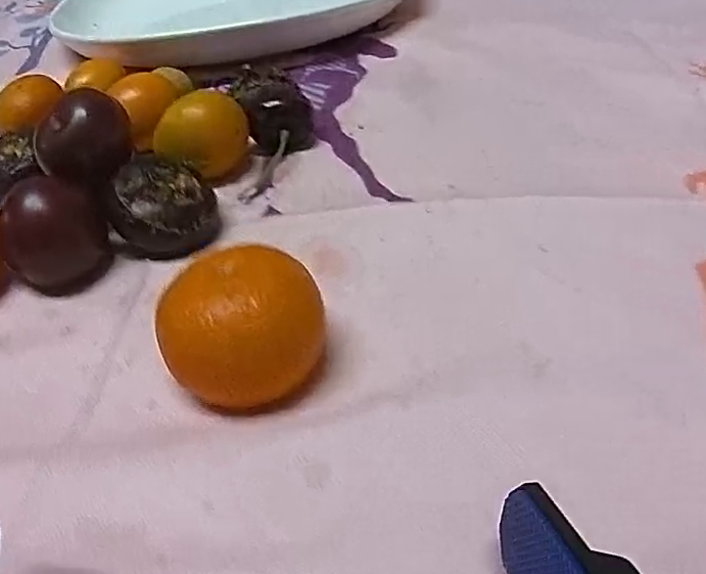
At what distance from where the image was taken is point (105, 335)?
192mm

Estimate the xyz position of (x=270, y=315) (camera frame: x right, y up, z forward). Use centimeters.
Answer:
(-2.0, -0.7, 15.3)

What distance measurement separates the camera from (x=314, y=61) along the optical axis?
1.110 feet

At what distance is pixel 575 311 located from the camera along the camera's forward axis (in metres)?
0.183

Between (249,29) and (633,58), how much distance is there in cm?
21.1

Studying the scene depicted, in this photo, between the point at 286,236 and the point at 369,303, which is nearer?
the point at 369,303

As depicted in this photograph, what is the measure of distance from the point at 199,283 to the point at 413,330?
0.063 meters

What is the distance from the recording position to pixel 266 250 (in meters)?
0.167

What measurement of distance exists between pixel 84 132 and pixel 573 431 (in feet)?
0.614

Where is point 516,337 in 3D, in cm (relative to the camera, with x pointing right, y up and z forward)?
(4.8, -1.4, 17.8)

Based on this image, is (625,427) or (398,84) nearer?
(625,427)

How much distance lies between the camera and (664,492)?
13.7cm

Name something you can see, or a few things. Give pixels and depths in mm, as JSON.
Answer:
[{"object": "lone orange", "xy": [240, 327], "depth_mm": 152}]

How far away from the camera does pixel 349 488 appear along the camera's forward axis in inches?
5.63

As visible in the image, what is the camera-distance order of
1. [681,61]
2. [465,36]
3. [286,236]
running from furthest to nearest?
[465,36], [681,61], [286,236]

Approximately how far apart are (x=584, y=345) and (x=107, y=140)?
0.574 ft

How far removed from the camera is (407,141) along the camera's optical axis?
0.267 m

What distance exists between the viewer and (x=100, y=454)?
0.154m
